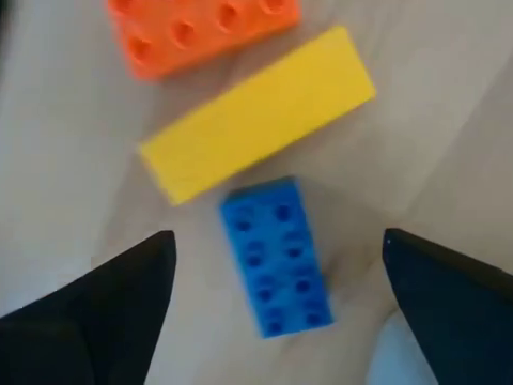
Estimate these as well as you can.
Looking at this photo, which side of the orange block seen at [176, 32] holds the yellow block seen at [314, 85], right or left?
Answer: Right
If the gripper were lined up over the orange block seen at [176, 32] but meant to reach the yellow block seen at [314, 85], which way should it shift in the image, left or right?
Answer: Right
